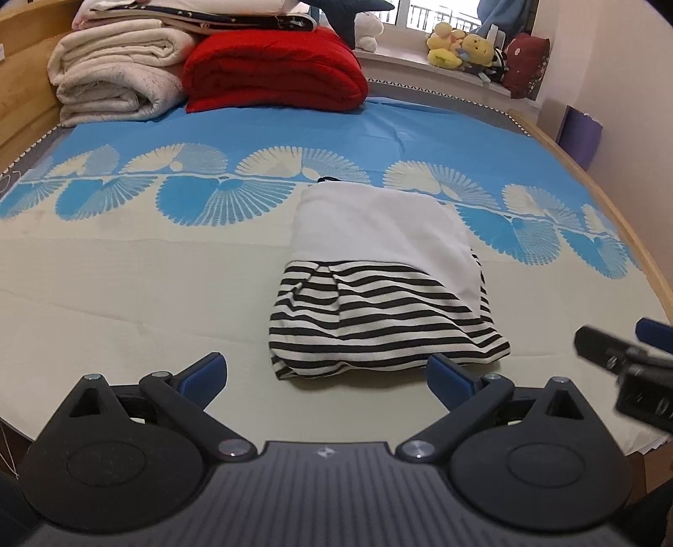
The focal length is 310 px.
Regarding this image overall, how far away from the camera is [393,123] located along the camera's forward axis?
86.2 centimetres

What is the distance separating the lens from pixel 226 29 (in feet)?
2.37

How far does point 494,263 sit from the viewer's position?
1.579 ft

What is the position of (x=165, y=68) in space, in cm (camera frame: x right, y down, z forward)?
(-54.6, -70.2, 73.6)

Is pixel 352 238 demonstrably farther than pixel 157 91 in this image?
No

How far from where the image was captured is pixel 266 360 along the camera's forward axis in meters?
0.33

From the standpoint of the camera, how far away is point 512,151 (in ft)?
2.88

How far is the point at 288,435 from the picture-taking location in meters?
0.28

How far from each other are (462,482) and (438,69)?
5.224 ft

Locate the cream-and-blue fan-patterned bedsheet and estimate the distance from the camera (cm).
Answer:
(127, 260), 40.9 cm

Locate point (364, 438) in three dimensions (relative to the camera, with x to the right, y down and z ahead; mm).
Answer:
(32, 155, 281)

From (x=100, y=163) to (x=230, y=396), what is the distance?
72.8 cm

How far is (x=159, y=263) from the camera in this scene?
1.344ft

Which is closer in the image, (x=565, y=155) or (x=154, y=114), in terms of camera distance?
(x=154, y=114)

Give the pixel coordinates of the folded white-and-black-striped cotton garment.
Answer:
(381, 286)

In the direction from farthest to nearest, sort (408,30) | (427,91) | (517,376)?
(408,30) > (427,91) > (517,376)

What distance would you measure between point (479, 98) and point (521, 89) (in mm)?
255

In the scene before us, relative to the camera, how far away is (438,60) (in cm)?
113.7

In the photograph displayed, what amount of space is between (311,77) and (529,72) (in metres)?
1.18
